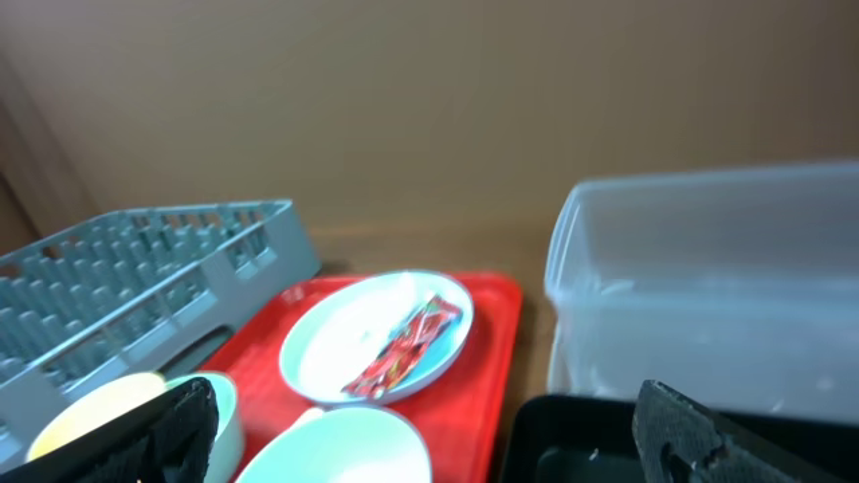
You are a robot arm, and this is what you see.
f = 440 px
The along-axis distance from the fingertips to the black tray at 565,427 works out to 0.127 m.
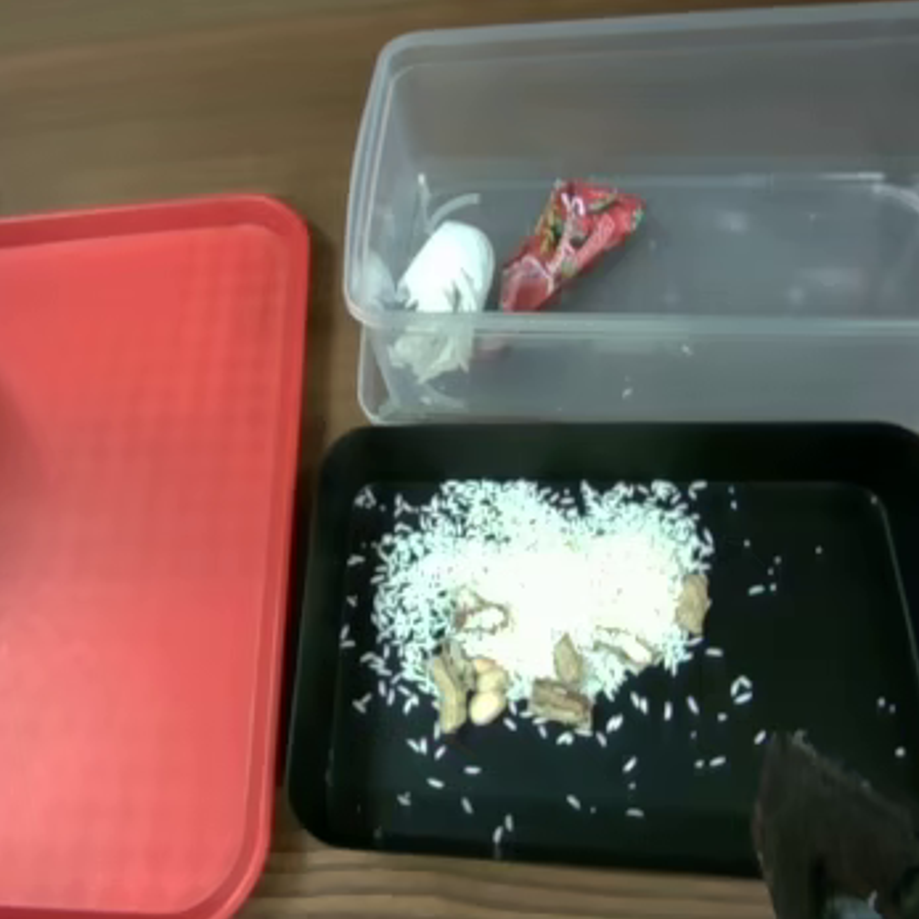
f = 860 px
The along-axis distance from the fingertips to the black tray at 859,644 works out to 0.227 m.
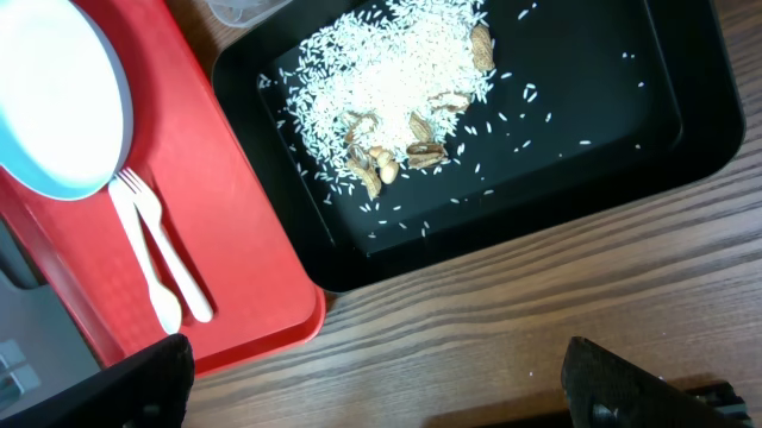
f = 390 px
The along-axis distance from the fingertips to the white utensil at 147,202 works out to 0.247 m.
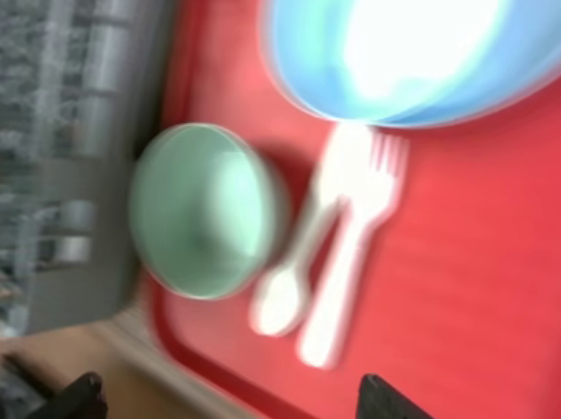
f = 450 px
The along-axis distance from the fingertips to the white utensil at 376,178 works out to 0.185 m.
